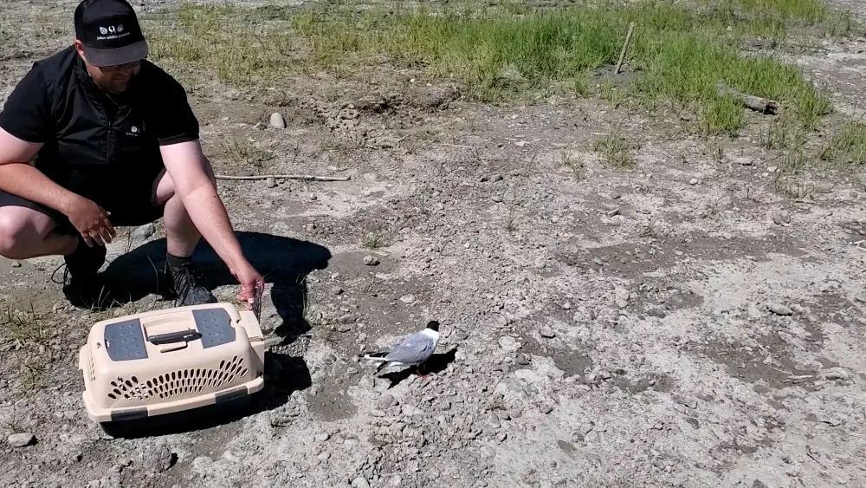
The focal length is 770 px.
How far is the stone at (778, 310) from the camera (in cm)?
327.5
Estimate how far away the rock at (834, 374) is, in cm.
288.5
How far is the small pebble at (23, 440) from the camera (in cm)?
241.2
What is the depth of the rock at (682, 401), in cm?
272.5
